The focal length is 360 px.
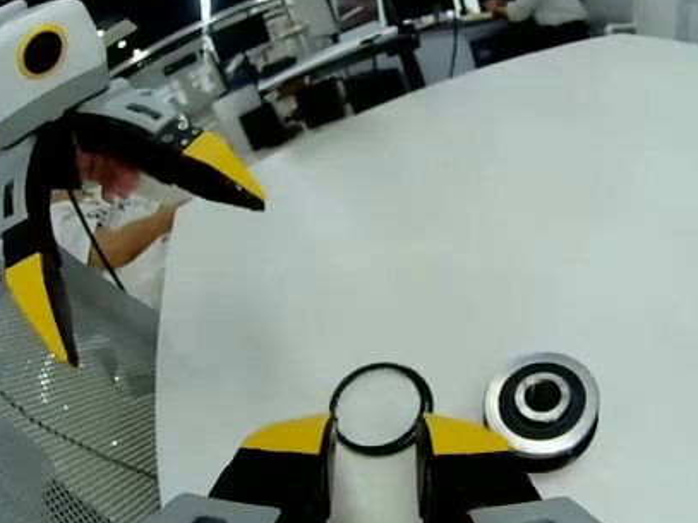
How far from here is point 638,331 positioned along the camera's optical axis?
123 millimetres

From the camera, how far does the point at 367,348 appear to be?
180 millimetres

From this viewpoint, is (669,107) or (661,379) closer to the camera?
(661,379)

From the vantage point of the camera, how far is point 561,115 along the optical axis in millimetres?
321

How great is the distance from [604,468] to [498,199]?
0.194 m

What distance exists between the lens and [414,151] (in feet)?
1.174

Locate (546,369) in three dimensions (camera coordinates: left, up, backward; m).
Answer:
(-0.070, -0.040, -0.113)

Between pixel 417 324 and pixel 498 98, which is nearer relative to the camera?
pixel 417 324

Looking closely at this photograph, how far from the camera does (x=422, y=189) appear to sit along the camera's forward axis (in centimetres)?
28.9

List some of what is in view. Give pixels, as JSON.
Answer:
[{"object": "ring", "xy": [340, 393]}]

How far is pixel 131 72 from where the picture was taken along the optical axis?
3805 millimetres

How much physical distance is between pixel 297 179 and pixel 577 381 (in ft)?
1.182

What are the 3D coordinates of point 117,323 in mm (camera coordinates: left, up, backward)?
(189, -53, -251)

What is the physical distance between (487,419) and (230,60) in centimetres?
376.3

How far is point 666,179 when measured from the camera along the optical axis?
7.29 inches

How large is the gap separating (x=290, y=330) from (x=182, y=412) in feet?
0.274

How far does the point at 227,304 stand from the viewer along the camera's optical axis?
0.254m

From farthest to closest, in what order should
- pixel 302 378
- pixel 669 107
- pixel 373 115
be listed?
pixel 373 115 → pixel 669 107 → pixel 302 378
